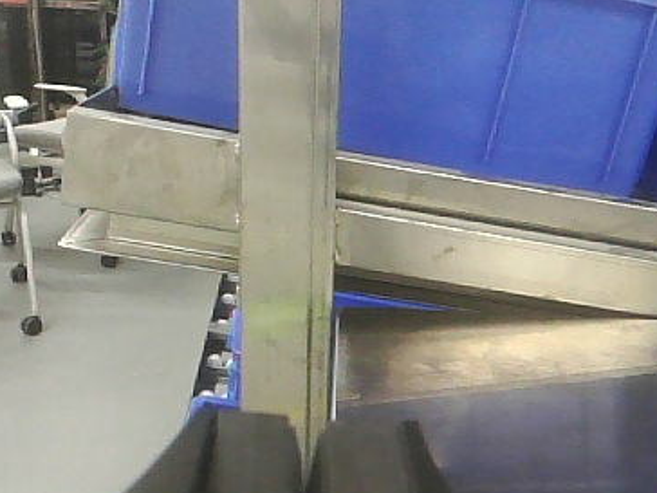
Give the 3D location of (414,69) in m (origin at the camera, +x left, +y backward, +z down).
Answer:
(-0.069, -0.727, -0.143)

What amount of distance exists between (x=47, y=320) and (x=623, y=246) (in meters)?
2.224

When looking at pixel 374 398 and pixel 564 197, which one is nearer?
pixel 374 398

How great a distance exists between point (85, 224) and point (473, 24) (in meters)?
0.342

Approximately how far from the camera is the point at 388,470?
99 millimetres

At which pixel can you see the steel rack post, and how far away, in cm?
(291,141), 56.0 cm

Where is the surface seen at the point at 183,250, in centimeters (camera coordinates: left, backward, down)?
(10.8, -65.7, 0.3)

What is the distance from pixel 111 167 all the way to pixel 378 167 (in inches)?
7.48

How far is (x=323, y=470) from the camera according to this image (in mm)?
98

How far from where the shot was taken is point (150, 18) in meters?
0.698

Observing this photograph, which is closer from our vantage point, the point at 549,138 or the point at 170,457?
the point at 170,457

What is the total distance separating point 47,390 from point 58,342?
1.000ft

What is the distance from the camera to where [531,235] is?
62.9 centimetres

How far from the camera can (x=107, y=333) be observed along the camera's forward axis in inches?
99.28

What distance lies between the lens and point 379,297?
25.34 inches

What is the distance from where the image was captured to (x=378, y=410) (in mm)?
484

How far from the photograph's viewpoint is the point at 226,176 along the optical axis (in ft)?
2.049
